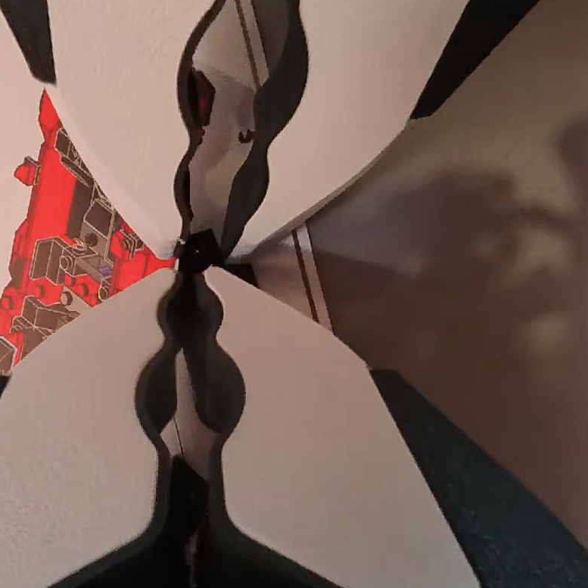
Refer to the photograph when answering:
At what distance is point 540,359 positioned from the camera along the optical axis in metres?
0.18

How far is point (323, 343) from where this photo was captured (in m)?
0.10

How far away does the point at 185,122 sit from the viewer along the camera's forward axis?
107mm

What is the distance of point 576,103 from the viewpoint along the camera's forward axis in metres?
0.20

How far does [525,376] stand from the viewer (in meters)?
0.18

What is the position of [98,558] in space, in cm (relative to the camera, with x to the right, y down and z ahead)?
(-2.2, 3.0, 6.4)

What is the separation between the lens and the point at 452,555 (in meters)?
0.07

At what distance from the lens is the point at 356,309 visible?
0.550 feet

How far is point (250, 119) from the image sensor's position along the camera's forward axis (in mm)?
169

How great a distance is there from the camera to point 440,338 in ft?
0.57
